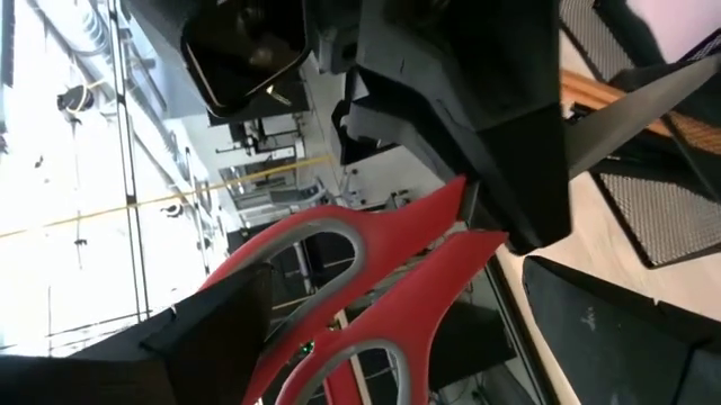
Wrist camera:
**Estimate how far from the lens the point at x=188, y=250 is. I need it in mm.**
About 3674 mm

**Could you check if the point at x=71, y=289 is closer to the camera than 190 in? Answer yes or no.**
Yes

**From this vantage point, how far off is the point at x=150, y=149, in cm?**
About 382.8 cm

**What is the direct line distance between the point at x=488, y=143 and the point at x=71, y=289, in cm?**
About 390.2 cm

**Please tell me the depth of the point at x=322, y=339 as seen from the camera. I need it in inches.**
About 4.0 in

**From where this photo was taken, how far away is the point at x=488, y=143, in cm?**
About 9.4 cm

